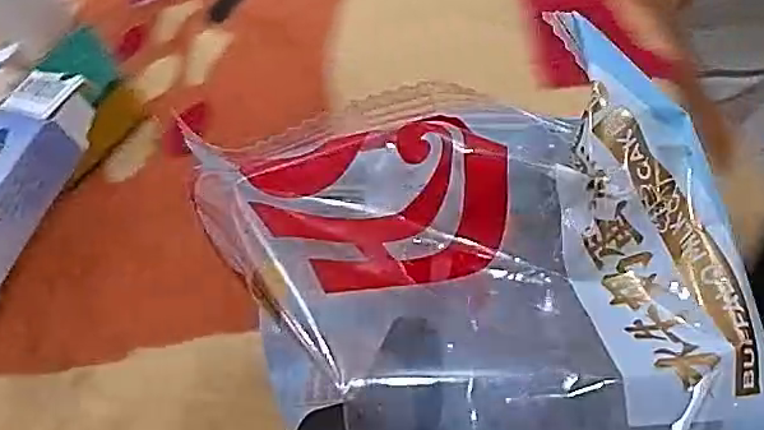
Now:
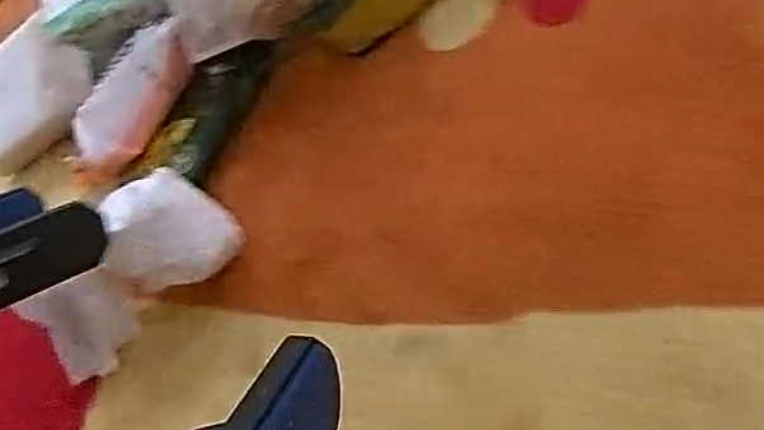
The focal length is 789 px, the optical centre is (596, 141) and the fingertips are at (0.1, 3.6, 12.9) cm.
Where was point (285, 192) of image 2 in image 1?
[19, 289]
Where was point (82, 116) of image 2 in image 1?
out of view
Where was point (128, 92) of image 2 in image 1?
out of view
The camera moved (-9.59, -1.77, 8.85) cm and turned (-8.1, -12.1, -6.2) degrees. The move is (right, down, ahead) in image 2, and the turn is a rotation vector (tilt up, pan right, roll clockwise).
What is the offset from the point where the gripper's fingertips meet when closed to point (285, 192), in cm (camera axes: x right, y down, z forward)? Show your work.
Match in image 1: (19, 289)
Lens distortion: too large to triangulate
Estimated depth ≈ 25.0 cm
Right of the camera ≈ -10.5 cm
Down from the camera ≈ 1.7 cm
Offset = (right, down, depth) - fingertips = (-10.5, 1.7, 25.0) - (0.1, 3.6, 12.9) = (-10.6, -1.9, 12.1) cm
Would the fingertips close on that exact spot? no
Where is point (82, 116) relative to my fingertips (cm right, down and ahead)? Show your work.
Match in image 1: out of view, so can't triangulate
Estimated depth ≈ 26.3 cm
Right of the camera ≈ -20.3 cm
Down from the camera ≈ -1.0 cm
Offset = (right, down, depth) - fingertips = (-20.3, -1.0, 26.3) - (0.1, 3.6, 12.9) = (-20.4, -4.6, 13.4) cm
Would the fingertips close on that exact spot? no
